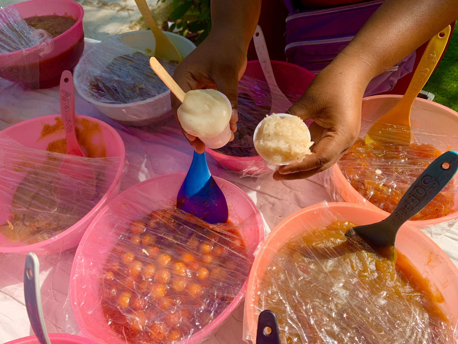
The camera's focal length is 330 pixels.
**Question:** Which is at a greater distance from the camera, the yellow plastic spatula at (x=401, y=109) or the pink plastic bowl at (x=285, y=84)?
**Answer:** the pink plastic bowl

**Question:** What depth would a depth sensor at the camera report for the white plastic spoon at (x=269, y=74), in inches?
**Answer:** roughly 27.8 inches

